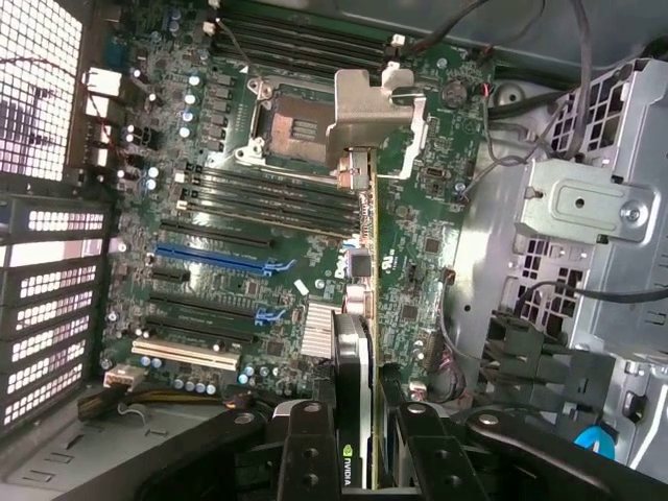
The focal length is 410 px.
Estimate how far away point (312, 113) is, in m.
0.330
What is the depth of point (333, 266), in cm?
34.2
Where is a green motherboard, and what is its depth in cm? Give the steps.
Location: (228, 260)
Edge pixels: (119, 179), (458, 236)
Size in the image = sqrt((458 - 119)**2 + (236 - 179)**2) = 344 px
Physical size ~ 28.2 cm
Depth = focal length * physical size / size in the image = 410 * 28.2 / 344 = 33.6 cm
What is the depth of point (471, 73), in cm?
33.3
